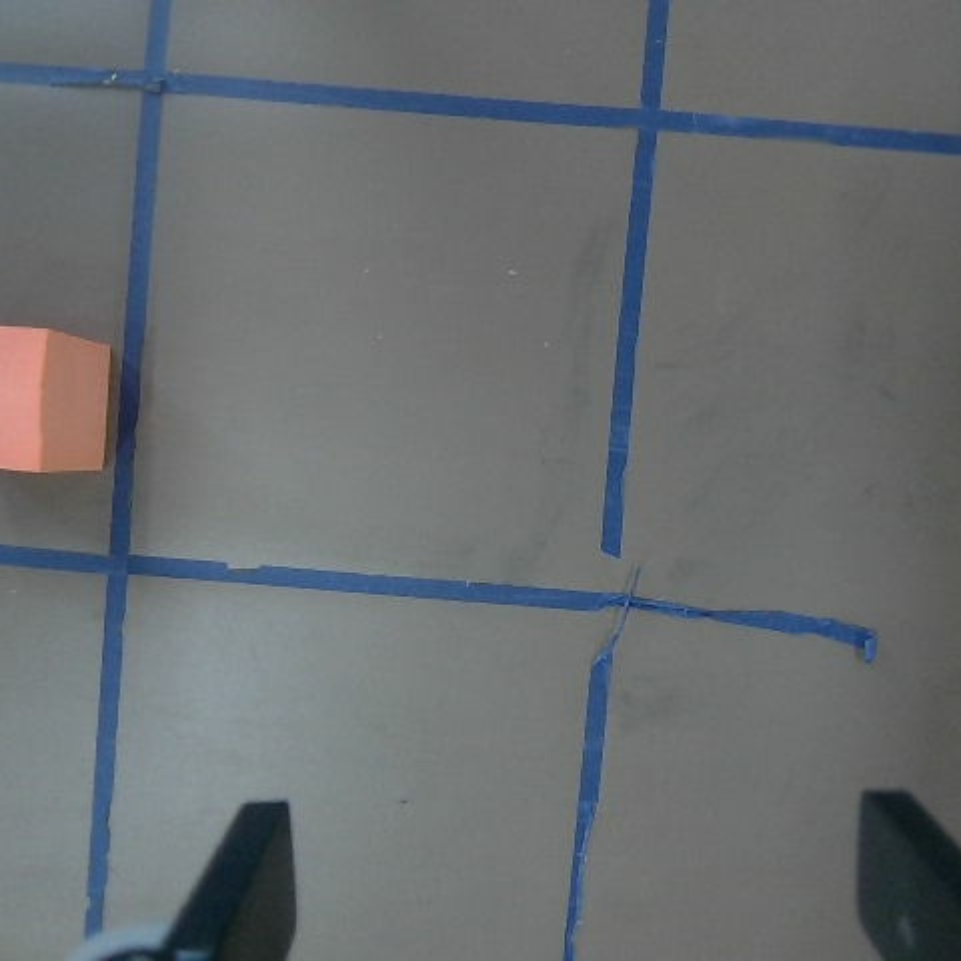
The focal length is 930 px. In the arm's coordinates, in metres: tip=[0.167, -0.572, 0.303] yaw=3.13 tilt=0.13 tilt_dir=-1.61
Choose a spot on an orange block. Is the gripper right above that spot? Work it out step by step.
Orange block: at (13, 399)
Going straight down, the gripper lands at: (530, 613)
Gap right in the picture ≈ -0.220 m
Gap up in the picture ≈ 0.105 m
Picture right, in the arm's axes = (cos(yaw), sin(yaw)) = (cos(3.13), sin(3.13)) = (-1.000, 0.012)
Picture up, in the arm's axes = (-sin(yaw), cos(yaw)) = (-0.012, -1.000)
Move = gap right * picture right + gap up * picture up = -0.220 * (-1.000, 0.012) + 0.105 * (-0.012, -1.000) = (0.219, -0.108) m
New position = tip + move = (0.167, -0.572) + (0.219, -0.108) = (0.386, -0.680) m
Length of the move = sqrt(0.219^2 + (-0.108)^2) = 0.244 m
Lined up (within 0.02 m)? 0.244 >= 0.02, so no
